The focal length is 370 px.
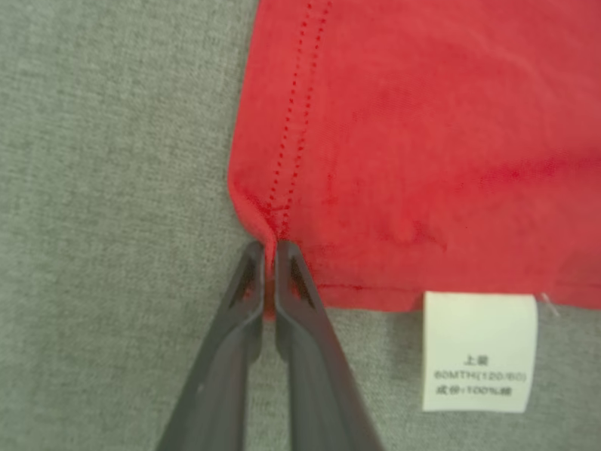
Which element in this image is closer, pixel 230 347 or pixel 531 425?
pixel 230 347

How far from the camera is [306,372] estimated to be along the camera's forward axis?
0.066 metres

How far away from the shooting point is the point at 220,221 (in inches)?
3.66

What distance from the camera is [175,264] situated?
9.1cm

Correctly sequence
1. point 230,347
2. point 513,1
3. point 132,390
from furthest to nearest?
point 513,1 → point 132,390 → point 230,347

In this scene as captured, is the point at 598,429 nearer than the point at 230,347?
No

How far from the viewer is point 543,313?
0.394ft

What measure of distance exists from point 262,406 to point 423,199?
2.84 inches

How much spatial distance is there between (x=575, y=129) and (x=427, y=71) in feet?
0.169

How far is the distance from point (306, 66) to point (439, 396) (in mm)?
91

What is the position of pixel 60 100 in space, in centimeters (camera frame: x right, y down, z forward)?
(-5.7, -3.0, 8.1)

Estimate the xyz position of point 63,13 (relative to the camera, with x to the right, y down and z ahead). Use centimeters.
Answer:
(-5.7, -5.2, 8.1)

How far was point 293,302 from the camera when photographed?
7.9cm

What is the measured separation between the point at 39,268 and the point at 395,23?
0.113m

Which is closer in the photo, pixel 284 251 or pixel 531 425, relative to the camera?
pixel 284 251

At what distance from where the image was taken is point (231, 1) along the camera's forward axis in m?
0.093

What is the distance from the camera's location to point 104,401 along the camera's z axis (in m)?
0.088

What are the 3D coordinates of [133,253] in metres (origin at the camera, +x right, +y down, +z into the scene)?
(-0.041, 0.007, 0.088)

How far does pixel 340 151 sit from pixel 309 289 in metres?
0.040

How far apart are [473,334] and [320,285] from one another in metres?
0.039

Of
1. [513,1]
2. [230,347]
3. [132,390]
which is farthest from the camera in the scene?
[513,1]

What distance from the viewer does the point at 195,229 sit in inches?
3.61

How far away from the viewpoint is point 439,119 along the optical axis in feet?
0.356
